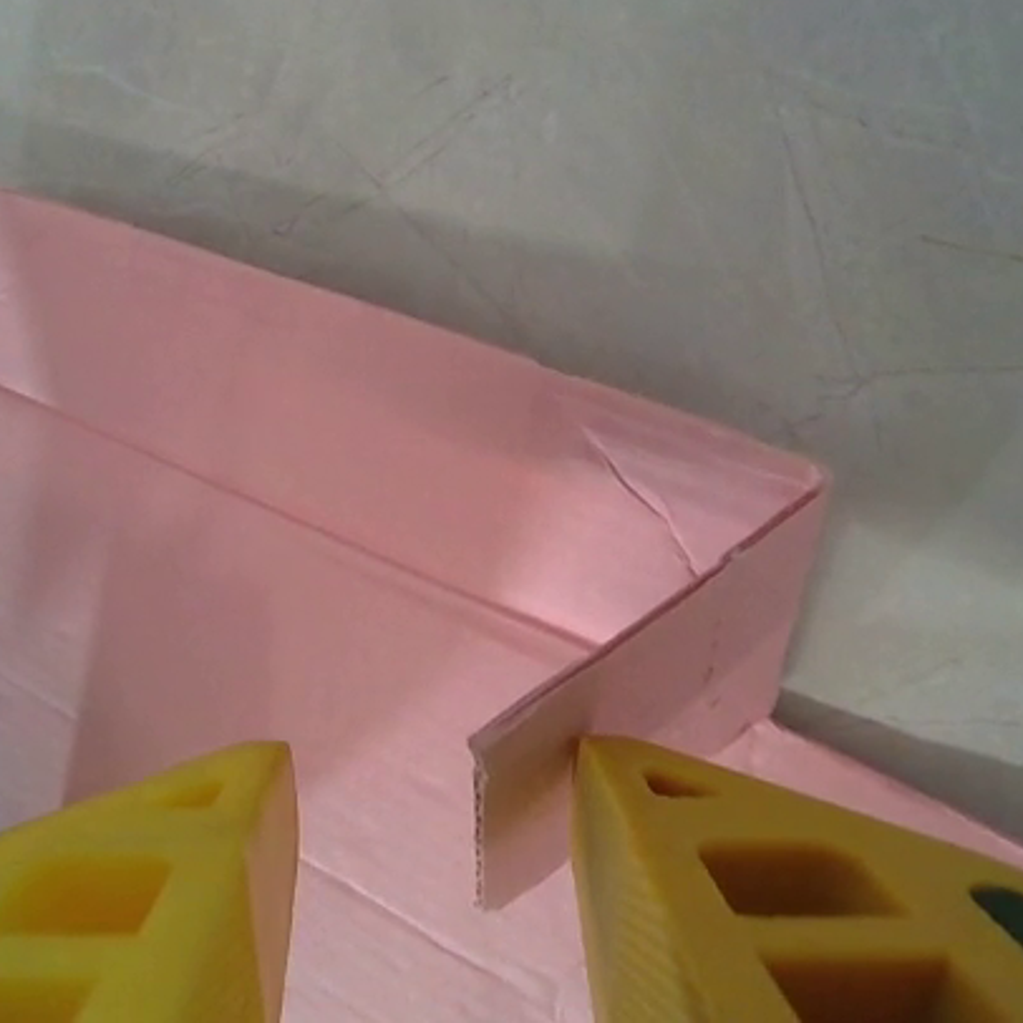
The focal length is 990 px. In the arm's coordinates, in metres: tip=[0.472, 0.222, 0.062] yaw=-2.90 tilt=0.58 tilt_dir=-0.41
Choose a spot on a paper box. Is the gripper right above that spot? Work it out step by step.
Paper box: pixel (49, 500)
Where the gripper would land: (582, 649)
Gap right in the picture ≈ -0.101 m
Gap up in the picture ≈ 0.012 m
Picture right, in the arm's axes = (cos(yaw), sin(yaw)) = (cos(-2.90), sin(-2.90)) = (-0.971, -0.239)
Picture up, in the arm's axes = (-sin(yaw), cos(yaw)) = (0.239, -0.971)
Move = gap right * picture right + gap up * picture up = -0.101 * (-0.971, -0.239) + 0.012 * (0.239, -0.971) = (0.101, 0.012) m
Goal = tip + move = (0.472, 0.222) + (0.101, 0.012) = (0.573, 0.234) m
Distance to move = sqrt(0.101^2 + 0.012^2) = 0.102 m
Lined up (within 0.02 m)? 0.102 >= 0.02, so no
